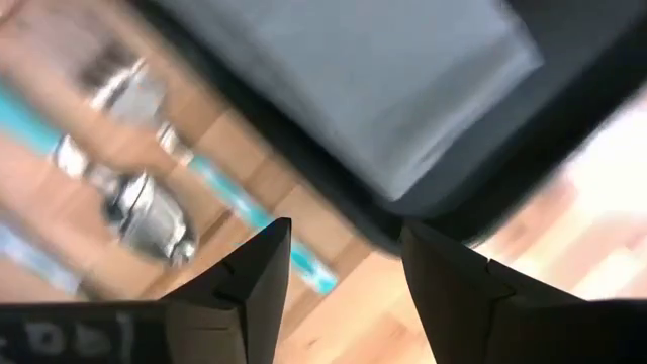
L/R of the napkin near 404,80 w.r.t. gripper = right
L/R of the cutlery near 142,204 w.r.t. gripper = left
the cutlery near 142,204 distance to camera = 0.183 metres
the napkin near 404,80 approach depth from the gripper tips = 0.100 metres
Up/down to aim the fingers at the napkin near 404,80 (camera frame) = up
